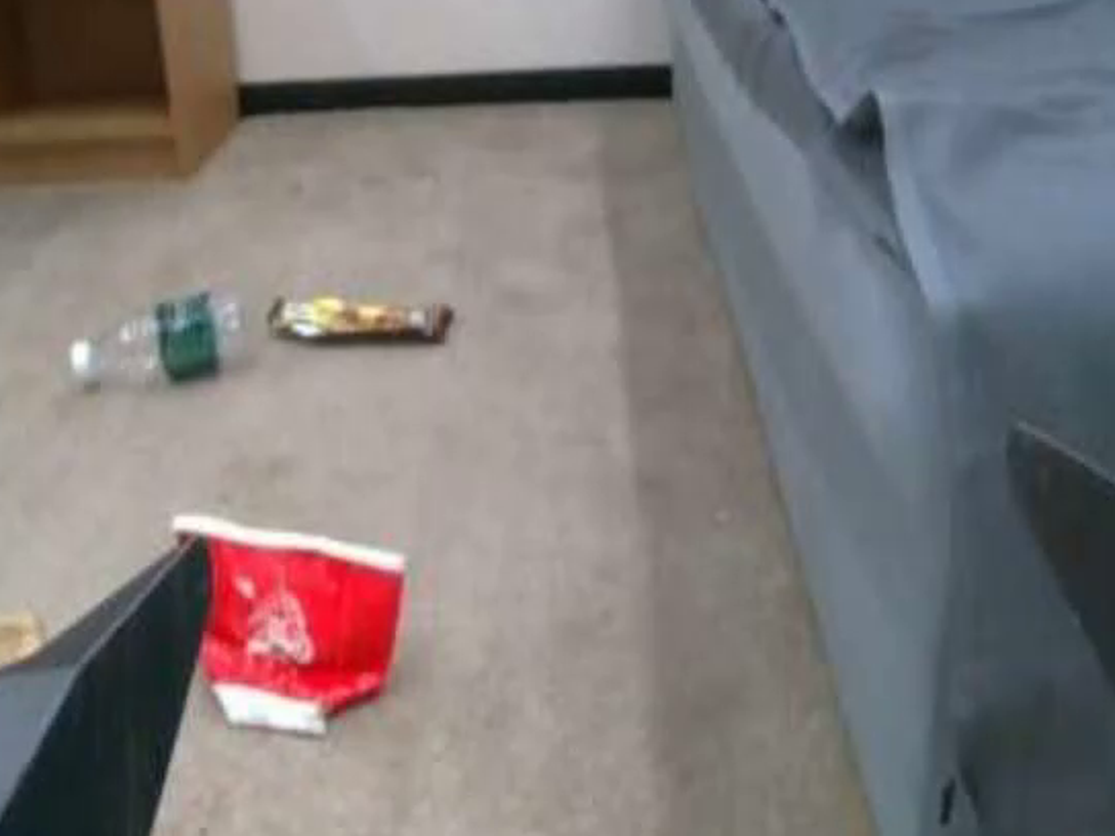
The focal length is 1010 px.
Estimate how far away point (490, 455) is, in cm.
91.8
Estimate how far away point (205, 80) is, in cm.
167.7
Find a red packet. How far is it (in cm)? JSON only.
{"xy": [300, 632], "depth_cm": 66.6}
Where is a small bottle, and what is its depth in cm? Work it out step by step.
Position in the image: (185, 339)
Opposite edges: (71, 363), (243, 326)
Apparent span = √((243 - 71)² + (363 - 326)²) = 176 px
Actual span ≈ 17.3 cm
Depth = focal length · actual span / apparent span = 1010 · 17.3 / 176 = 99.3 cm
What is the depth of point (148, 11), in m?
1.713
